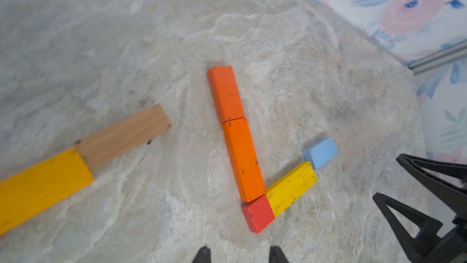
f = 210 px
Checking alignment with the yellow bar at (15, 199): does the arm go left or right? left
Would you say the light blue block is left or right of the gripper? right
Teleop check — nudging the hand 45 centimetres forward, would it still be short of the light blue block? Yes or no? no
Along the gripper's forward direction, how far do the fingertips have left to the yellow bar at (15, 199)? (Unit: cm) roughly 4.6 centimetres
